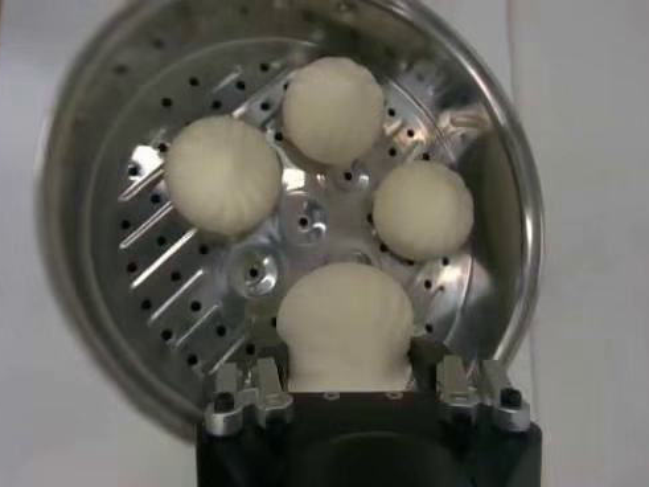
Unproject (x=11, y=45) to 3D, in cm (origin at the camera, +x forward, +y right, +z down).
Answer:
(42.6, -30.3, -19.1)

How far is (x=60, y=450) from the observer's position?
37.1 centimetres

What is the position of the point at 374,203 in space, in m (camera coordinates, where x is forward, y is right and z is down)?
(0.317, 0.037, -0.029)

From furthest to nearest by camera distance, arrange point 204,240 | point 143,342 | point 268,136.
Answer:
point 268,136 → point 204,240 → point 143,342

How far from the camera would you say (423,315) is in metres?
0.32

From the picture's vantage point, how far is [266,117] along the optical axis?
1.060 feet

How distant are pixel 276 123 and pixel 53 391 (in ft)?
0.99

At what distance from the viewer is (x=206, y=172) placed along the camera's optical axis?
259 millimetres

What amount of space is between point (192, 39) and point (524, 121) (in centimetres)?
45.2

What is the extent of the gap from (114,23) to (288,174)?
5.38 inches

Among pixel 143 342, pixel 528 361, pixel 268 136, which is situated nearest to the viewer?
pixel 143 342

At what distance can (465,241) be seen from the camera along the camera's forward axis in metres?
0.33

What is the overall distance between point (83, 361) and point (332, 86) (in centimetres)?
32.2

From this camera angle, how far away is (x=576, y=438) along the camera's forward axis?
50.8 cm

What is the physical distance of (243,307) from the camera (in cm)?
29.1

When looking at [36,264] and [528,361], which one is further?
[528,361]

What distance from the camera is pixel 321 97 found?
275 millimetres

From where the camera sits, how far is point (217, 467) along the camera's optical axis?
13.2 centimetres

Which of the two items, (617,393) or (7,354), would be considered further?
(617,393)

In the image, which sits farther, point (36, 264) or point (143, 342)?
point (36, 264)

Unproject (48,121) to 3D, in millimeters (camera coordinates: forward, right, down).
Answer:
(218, -137, -61)

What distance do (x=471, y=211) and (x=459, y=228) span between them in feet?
0.07

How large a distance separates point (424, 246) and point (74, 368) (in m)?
0.32
